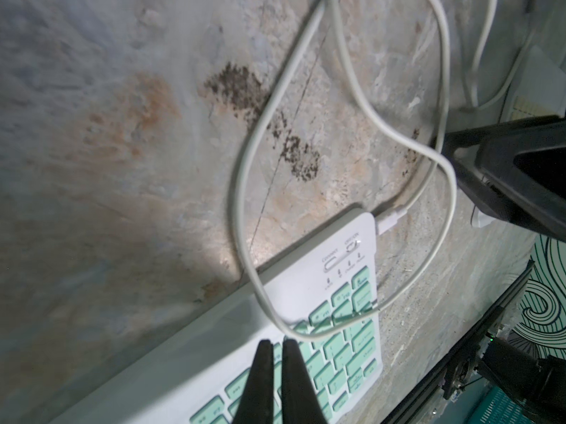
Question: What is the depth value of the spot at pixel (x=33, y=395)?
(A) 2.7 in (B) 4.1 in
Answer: A

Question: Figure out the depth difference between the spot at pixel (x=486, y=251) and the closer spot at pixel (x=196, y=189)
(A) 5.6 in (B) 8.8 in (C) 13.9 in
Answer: B

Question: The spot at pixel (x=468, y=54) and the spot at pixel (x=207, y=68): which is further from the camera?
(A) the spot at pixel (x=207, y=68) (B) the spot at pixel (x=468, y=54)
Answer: B

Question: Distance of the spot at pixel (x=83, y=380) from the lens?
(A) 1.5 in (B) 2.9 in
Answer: B

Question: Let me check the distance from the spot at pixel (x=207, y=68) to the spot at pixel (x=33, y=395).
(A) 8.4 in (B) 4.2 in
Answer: B

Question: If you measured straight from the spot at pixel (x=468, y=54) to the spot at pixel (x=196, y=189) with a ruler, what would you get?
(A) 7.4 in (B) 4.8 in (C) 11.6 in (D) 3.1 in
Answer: A

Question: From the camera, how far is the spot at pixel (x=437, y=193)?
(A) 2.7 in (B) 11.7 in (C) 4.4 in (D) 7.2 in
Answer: D

